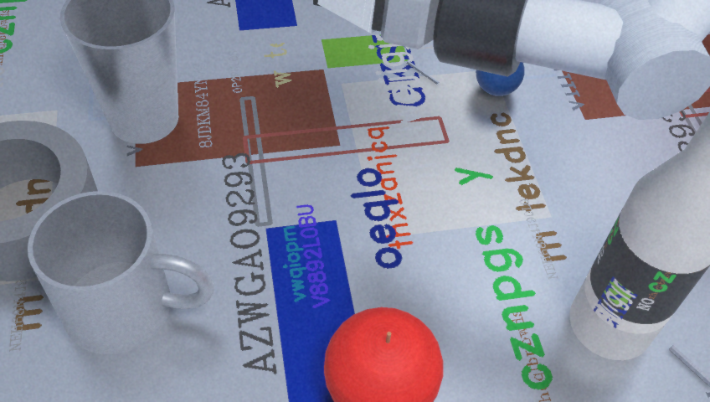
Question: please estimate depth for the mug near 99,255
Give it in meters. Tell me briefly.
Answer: Close to 0.561 m.

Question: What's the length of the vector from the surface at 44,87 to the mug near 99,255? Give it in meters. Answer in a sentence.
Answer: It comes to 0.204 m.

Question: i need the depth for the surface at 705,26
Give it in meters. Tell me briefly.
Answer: Estimated at 0.418 m.

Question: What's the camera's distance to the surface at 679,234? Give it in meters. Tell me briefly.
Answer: About 0.435 m from the camera.

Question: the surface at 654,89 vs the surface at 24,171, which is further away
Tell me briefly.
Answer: Probably the surface at 24,171.

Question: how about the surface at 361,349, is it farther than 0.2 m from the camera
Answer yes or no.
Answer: yes

